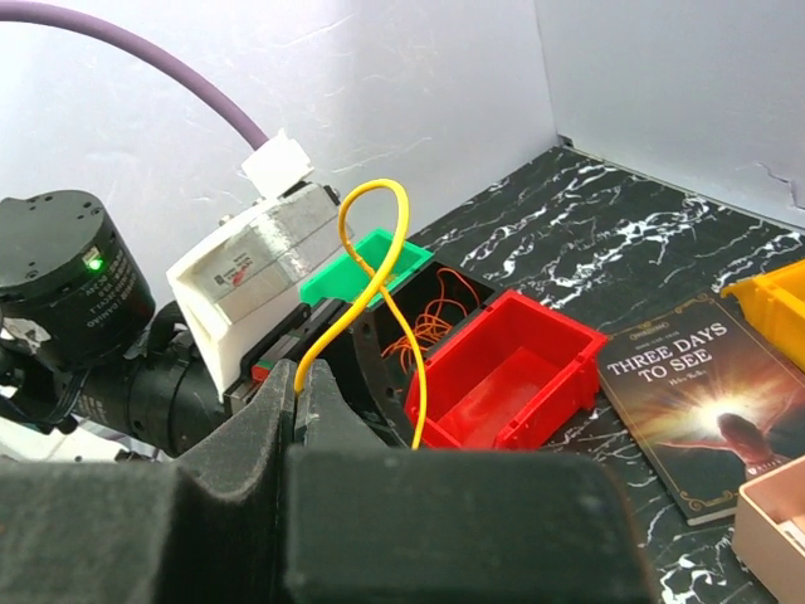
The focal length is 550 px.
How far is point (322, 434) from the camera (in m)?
0.090
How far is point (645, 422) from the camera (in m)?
0.496
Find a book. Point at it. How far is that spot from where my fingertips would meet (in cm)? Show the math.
Where the fingertips would meet: at (300, 372), depth ≈ 14.9 cm
Book: at (722, 409), depth ≈ 47.5 cm
Ahead = object depth - fingertip depth = 47.5 - 14.9 = 32.6 cm
Right of the fingertips ≈ 35.4 cm
Down from the fingertips ≈ 7.2 cm
Straight-line distance = sqrt(ahead^2 + right^2 + down^2) = sqrt(32.6^2 + 35.4^2 + 7.2^2) = 48.7 cm
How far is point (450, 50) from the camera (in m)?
0.779
